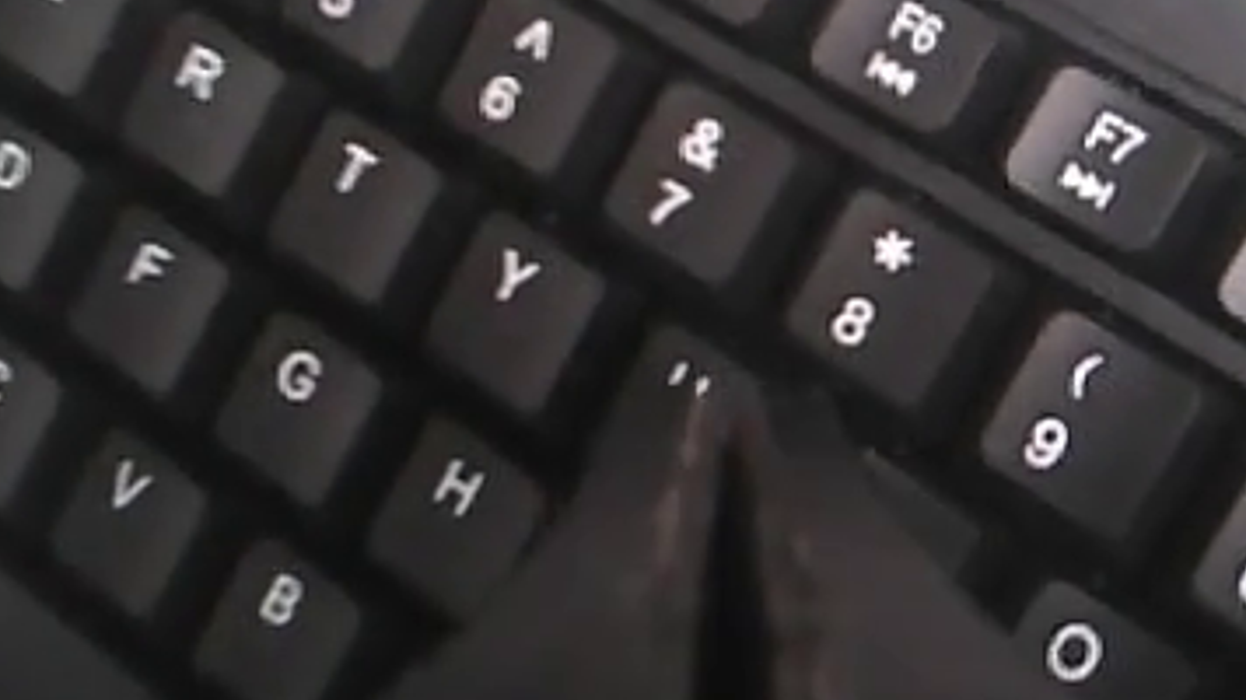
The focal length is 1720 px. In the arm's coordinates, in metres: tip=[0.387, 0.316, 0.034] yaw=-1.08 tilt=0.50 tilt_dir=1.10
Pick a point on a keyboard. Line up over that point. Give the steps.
Keyboard: at (243, 29)
Going straight down, the gripper lands at: (818, 528)
Error right in the image ≈ -0.059 m
Error up in the image ≈ 0.044 m
Image right, in the arm's axes = (cos(yaw), sin(yaw)) = (cos(-1.08), sin(-1.08)) = (0.471, -0.882)
Image up, in the arm's axes = (-sin(yaw), cos(yaw)) = (0.882, 0.471)
Move = error right * image right + error up * image up = -0.059 * (0.471, -0.882) + 0.044 * (0.882, 0.471) = (0.011, 0.073) m
Target = tip + move = (0.387, 0.316) + (0.011, 0.073) = (0.398, 0.389) m
Distance to move = sqrt(0.011^2 + 0.073^2) = 0.074 m
Lined up already (within 0.02 m)? 0.074 >= 0.02, so no
